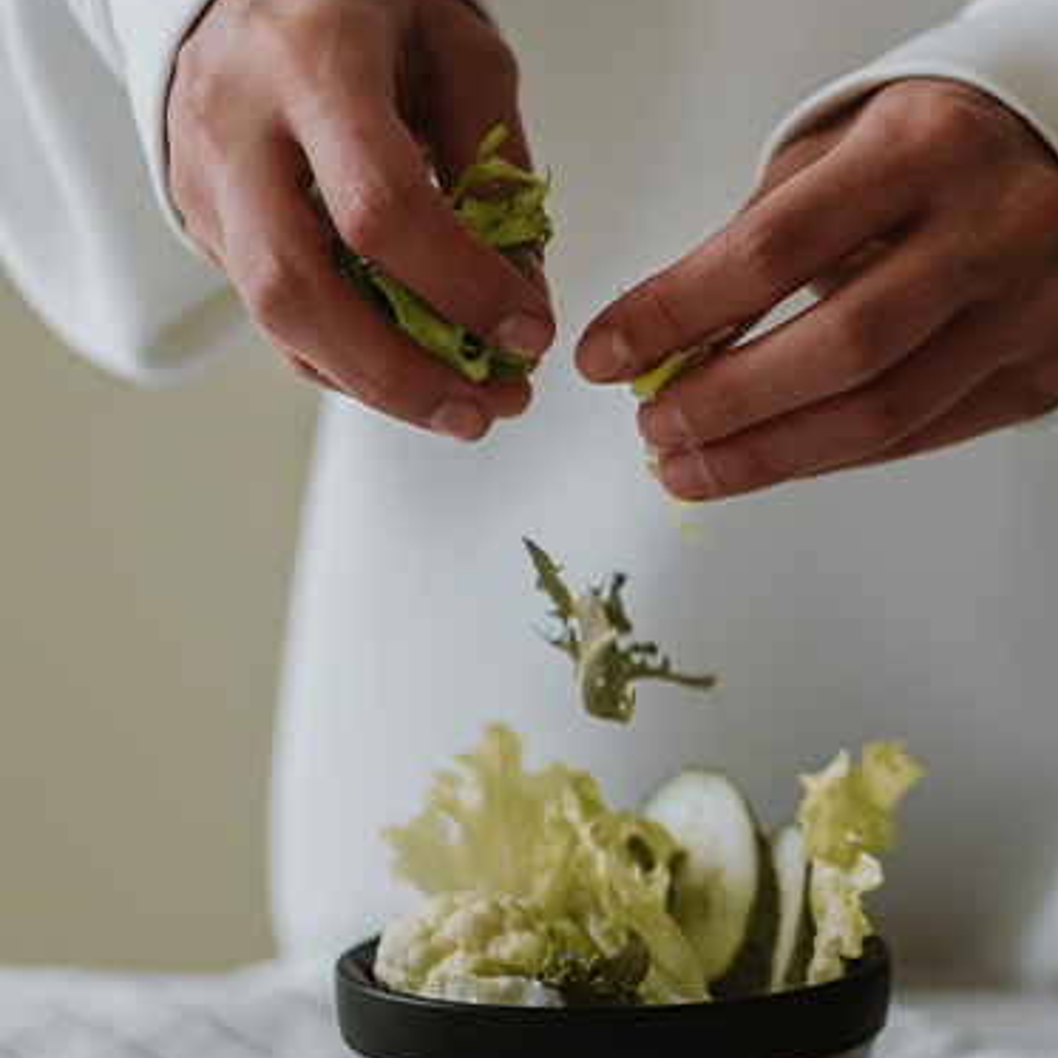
distance camera to the cauliflower floret (centimeters): 71.8
longest side of the cauliflower floret (centimeters): 4.8
